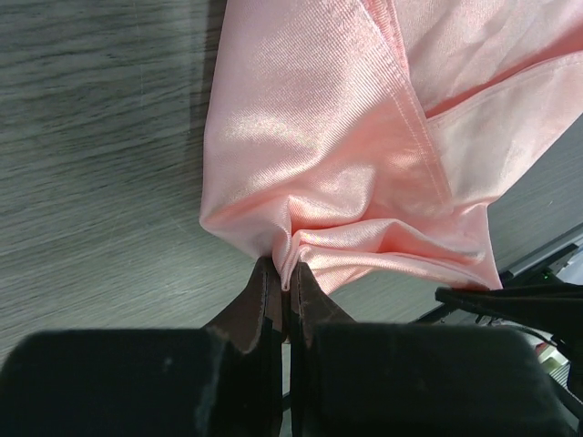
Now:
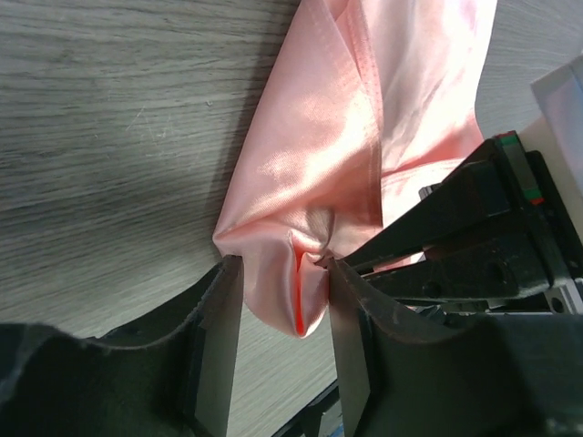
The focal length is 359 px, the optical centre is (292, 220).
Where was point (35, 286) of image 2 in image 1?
[30, 310]
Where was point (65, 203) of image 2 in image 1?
[39, 248]
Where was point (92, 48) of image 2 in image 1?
[24, 108]
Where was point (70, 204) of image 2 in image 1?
[45, 248]
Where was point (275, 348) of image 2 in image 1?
hidden
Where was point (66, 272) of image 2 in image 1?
[58, 298]
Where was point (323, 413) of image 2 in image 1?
hidden
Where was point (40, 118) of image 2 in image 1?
out of view
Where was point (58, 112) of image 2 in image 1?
[6, 175]
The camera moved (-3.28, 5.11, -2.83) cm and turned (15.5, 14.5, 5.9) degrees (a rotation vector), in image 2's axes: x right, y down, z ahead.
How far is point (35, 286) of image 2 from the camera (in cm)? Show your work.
Same point in image 1: (30, 310)
Lens distortion: small
With the camera's turn undone = (30, 310) rotated by (-15.5, -14.5, -5.9) degrees = (-185, 519)
Parallax in y = 519 - 286 = 233 px
Pixels from centre = 519 - 220 = 299 px
Depth = (focal length · move down - pixels from centre · move ahead) / parallax = (359 · 5.11 - 299 · (-2.83)) / 233 = (1834.49 - (-846.17)) / 233 = 2680.66 / 233 = 11.5 cm
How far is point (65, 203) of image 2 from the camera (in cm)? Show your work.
Same point in image 1: (39, 248)
Lens distortion: small
With the camera's turn undone = (39, 248) rotated by (-15.5, -14.5, -5.9) degrees = (-152, 416)
Parallax in x = -152 - 65 = -217 px
Pixels from centre = -152 - 292 = -444 px
Depth = (focal length · move right - pixels from centre · move ahead) / parallax = (359 · (-3.28) - (-444) · (-2.83)) / (-217) = (-1177.52 - 1256.52) / (-217) = -2434.04 / (-217) = 11.2 cm
